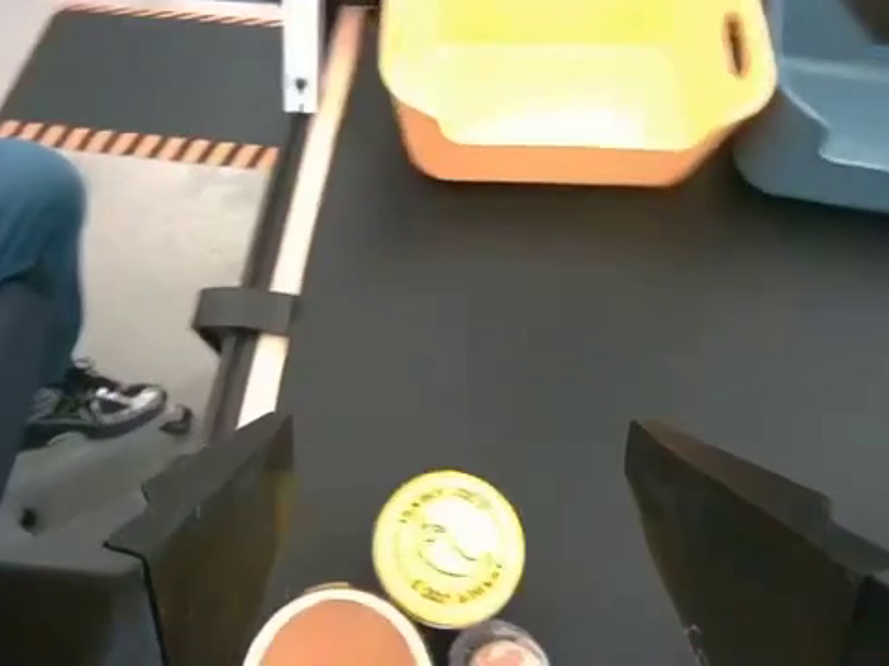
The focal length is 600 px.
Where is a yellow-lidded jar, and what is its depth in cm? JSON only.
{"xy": [449, 542], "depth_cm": 19.3}
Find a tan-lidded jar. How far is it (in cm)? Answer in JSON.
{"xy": [343, 635], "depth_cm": 18.6}
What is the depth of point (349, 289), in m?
0.352
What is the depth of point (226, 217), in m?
1.308
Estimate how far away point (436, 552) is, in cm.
19.1
